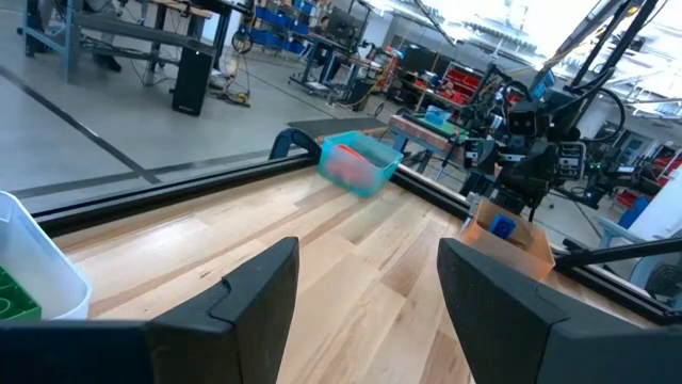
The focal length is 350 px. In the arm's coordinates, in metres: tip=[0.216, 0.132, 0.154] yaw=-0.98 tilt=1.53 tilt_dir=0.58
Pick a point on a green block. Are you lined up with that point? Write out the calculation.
Green block: pixel (19, 308)
Going straight down, the gripper lands: below the picture
Error right in the picture ≈ -0.164 m
Error up in the picture ≈ 0.069 m
Picture right, in the arm's axes = (cos(yaw), sin(yaw)) = (cos(-0.98), sin(-0.98)) = (0.557, -0.830)
Picture up, in the arm's axes = (-sin(yaw), cos(yaw)) = (0.830, 0.557)
Move = error right × picture right + error up × picture up = -0.164 × (0.557, -0.830) + 0.069 × (0.830, 0.557) = (-0.034, 0.175) m
New position = tip + move = (0.216, 0.132) + (-0.034, 0.175) = (0.182, 0.307) m
Length of the move = √((-0.034)² + 0.175²) = 0.178 m
Lined up (within 0.02 m)? 0.178 ≥ 0.02, so no
